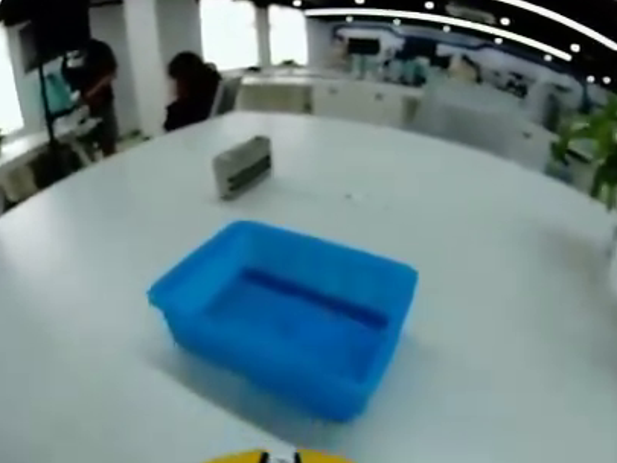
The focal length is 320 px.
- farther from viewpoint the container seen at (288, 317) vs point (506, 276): point (506, 276)
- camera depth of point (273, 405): 19.0 centimetres
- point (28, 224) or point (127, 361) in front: point (127, 361)
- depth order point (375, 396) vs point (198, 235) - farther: point (198, 235)
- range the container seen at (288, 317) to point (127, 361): 13.9 centimetres
